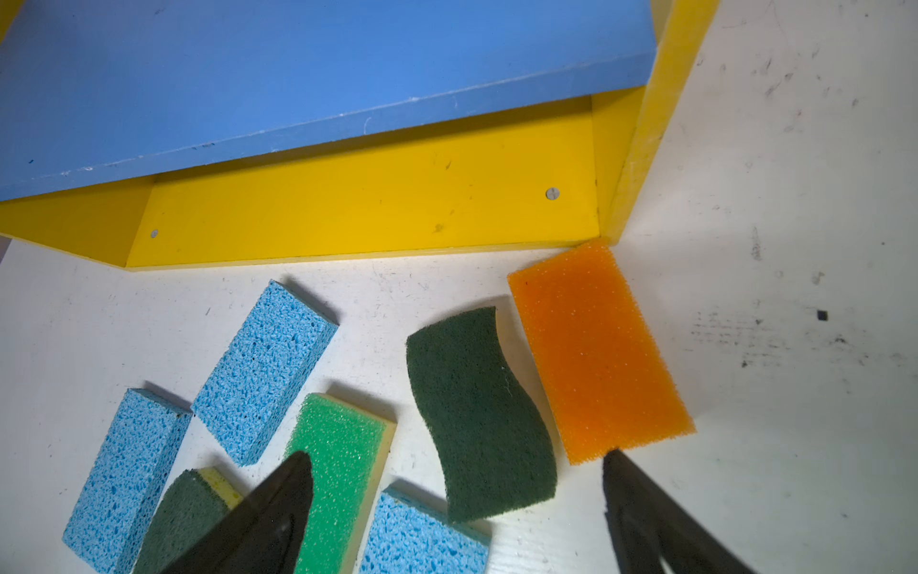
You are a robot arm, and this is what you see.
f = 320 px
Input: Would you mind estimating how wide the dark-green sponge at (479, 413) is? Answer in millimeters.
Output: 66 mm
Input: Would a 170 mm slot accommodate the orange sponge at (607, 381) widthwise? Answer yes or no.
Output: Yes
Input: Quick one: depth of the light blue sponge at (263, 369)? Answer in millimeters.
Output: 262 mm
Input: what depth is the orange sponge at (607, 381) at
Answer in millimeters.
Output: 187 mm
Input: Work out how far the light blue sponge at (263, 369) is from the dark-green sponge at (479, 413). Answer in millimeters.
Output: 185 mm
